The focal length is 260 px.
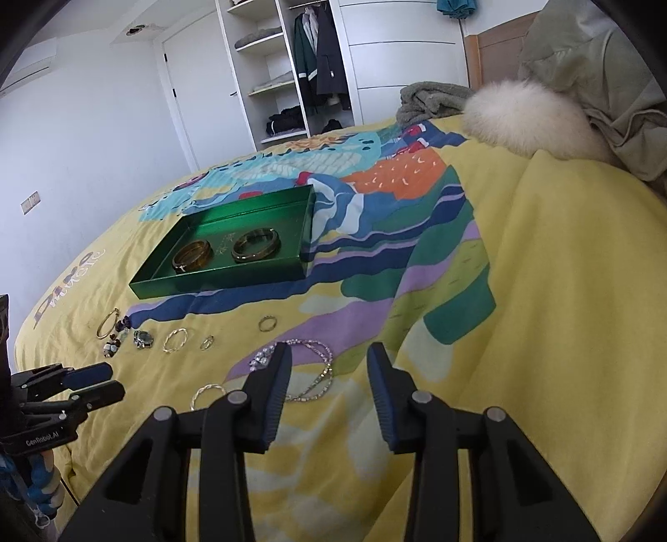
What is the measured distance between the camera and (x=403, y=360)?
17.1 centimetres

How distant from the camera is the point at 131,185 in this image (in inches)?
63.59

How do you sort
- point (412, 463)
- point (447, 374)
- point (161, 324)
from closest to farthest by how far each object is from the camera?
point (412, 463), point (447, 374), point (161, 324)

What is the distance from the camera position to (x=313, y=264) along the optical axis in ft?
0.997

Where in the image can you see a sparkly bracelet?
(311,371)

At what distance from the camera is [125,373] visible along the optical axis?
0.235 metres

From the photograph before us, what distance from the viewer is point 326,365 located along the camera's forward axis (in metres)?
0.203

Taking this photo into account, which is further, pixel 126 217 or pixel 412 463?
pixel 126 217

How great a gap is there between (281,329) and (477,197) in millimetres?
239

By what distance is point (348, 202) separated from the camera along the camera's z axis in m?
0.381

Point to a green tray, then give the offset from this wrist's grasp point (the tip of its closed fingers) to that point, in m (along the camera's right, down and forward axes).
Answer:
(175, 288), offset (-0.224, -0.026, 0.193)

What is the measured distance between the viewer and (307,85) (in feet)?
4.247

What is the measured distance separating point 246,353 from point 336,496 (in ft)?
0.513

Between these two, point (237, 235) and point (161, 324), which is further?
point (237, 235)

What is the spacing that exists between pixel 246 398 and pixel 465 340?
13.3 cm

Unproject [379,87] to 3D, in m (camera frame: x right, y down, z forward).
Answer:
(0.291, -1.133, 1.168)

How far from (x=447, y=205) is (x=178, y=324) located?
35.6 cm

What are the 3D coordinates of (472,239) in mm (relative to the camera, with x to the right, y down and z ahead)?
(117, -34, 186)

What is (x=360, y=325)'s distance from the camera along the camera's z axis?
0.224 meters

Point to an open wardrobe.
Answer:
[292, 71]
